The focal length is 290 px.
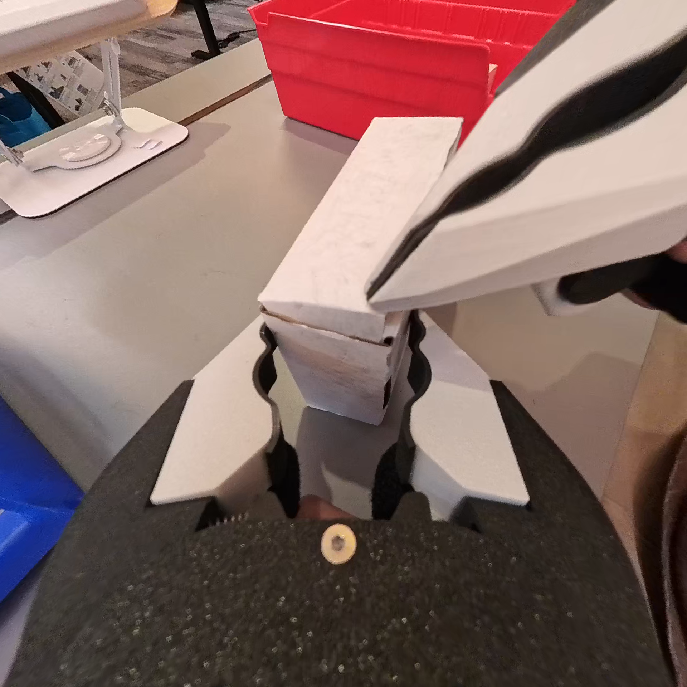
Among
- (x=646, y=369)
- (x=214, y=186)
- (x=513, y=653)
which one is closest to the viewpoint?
(x=513, y=653)

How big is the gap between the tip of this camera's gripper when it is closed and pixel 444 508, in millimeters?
103

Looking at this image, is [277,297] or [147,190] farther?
[147,190]

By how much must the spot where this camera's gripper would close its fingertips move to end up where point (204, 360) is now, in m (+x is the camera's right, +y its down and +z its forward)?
(-0.105, 0.027, 0.066)

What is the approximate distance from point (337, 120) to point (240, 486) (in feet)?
1.39

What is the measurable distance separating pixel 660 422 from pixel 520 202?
0.27m

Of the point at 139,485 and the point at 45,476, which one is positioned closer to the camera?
the point at 139,485

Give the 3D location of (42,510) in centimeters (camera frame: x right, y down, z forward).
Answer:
(-13.3, 7.4, 12.7)

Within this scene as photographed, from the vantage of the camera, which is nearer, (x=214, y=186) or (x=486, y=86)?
(x=486, y=86)

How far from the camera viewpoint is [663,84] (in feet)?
0.21

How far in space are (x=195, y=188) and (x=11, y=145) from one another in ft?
6.25

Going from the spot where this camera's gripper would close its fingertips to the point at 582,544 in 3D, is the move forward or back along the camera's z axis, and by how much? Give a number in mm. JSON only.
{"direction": "back", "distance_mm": 99}

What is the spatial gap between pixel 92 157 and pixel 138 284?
0.809 ft

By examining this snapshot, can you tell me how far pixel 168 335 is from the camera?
0.760 ft

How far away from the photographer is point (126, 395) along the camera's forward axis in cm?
20.7

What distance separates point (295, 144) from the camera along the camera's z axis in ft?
1.21

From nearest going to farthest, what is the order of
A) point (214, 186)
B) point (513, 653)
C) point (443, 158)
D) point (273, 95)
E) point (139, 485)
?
1. point (513, 653)
2. point (139, 485)
3. point (443, 158)
4. point (214, 186)
5. point (273, 95)

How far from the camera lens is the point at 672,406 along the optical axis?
222 mm

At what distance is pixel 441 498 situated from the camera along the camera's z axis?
6.7 centimetres

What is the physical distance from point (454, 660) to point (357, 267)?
9.9 cm

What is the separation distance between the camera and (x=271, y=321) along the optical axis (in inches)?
4.49

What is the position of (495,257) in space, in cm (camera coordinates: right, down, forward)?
(3.4, -1.9, 6.4)

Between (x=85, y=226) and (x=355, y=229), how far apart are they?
0.35 m

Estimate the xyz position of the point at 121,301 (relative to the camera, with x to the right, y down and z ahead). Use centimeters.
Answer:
(-19.5, -3.7, 25.3)

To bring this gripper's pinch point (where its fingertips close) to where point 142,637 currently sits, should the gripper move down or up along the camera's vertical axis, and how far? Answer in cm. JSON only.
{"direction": "down", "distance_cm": 5.5}

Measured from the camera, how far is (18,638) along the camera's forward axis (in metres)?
0.14

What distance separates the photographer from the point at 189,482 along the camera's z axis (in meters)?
0.06
